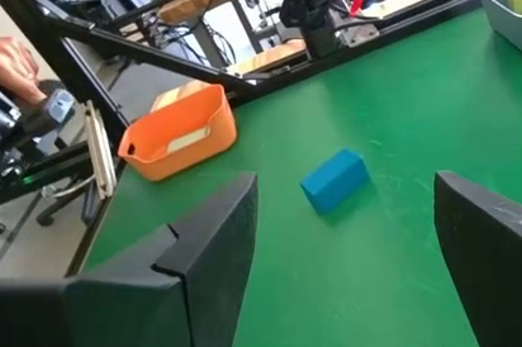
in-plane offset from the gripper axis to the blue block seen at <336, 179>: Right 0.01 m; down 0.13 m.
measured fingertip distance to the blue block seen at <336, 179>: 0.28 m.
